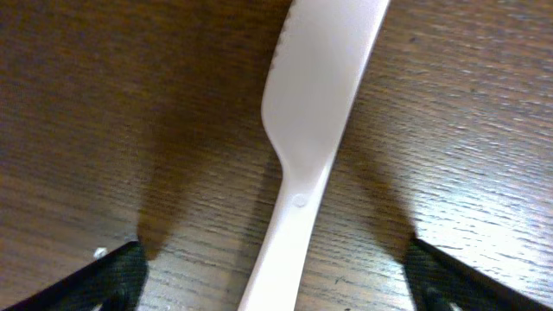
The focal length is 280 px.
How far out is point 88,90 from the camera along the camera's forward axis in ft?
0.251

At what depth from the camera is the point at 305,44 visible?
67 mm

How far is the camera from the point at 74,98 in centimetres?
7.7

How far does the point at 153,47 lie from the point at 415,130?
75 mm

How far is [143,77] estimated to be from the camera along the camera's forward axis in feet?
0.246

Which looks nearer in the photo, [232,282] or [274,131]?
[274,131]

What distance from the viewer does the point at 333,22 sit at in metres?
0.066

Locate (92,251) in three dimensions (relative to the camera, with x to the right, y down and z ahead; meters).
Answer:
(-0.066, 0.034, 0.099)

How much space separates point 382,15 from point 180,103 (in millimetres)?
56

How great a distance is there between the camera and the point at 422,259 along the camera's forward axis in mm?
84

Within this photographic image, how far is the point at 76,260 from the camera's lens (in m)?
0.101

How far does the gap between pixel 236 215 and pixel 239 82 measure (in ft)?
0.140

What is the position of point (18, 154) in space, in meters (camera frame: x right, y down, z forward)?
(-0.079, -0.001, 0.084)

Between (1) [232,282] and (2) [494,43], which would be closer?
(2) [494,43]

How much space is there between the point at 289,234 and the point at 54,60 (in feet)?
0.266

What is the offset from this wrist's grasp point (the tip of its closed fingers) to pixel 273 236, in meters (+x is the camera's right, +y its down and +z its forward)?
(0.000, -0.009, -0.008)

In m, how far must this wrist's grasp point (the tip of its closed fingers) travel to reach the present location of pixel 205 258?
0.025

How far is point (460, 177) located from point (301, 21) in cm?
6.6

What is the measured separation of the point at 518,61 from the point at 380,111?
1.42 inches

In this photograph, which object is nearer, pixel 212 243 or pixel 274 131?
pixel 274 131

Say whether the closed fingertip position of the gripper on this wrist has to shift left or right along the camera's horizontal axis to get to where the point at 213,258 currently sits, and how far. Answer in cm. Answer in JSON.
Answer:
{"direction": "left", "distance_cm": 2.2}

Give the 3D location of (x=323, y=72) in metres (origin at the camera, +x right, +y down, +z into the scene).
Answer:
(0.011, -0.021, 0.069)

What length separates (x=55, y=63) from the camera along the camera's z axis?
74 millimetres

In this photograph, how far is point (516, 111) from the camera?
77 millimetres

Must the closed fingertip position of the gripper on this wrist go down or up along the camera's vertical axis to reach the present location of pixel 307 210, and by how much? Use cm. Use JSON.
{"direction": "up", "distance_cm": 1.8}
